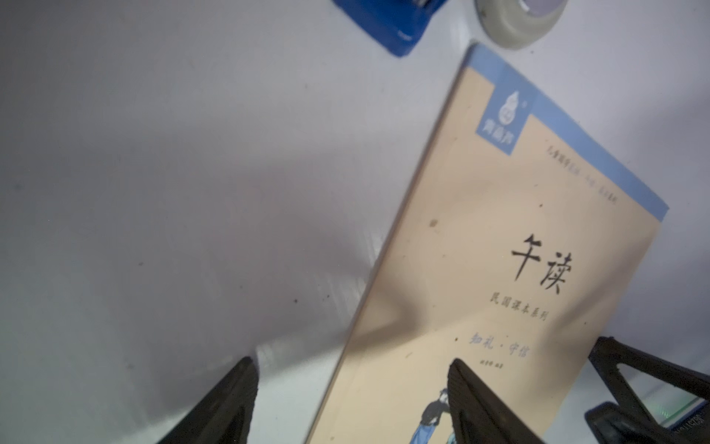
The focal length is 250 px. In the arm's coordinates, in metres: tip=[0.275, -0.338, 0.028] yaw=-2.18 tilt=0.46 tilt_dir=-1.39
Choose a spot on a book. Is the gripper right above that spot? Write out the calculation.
Book: pixel (528, 221)
Where the gripper would land: (344, 353)
Gap right in the picture ≈ 0.085 m
Gap up in the picture ≈ 0.050 m
Picture right, in the arm's axes = (cos(yaw), sin(yaw)) = (cos(-2.18), sin(-2.18)) = (-0.572, -0.820)
Picture up, in the arm's axes = (-sin(yaw), cos(yaw)) = (0.820, -0.572)
Move = gap right × picture right + gap up × picture up = 0.085 × (-0.572, -0.820) + 0.050 × (0.820, -0.572) = (-0.008, -0.098) m
Target = tip + move = (0.275, -0.338) + (-0.008, -0.098) = (0.267, -0.436) m
Length of the move = √((-0.008)² + (-0.098)²) = 0.098 m
Lined up (within 0.02 m)? 0.098 ≥ 0.02, so no
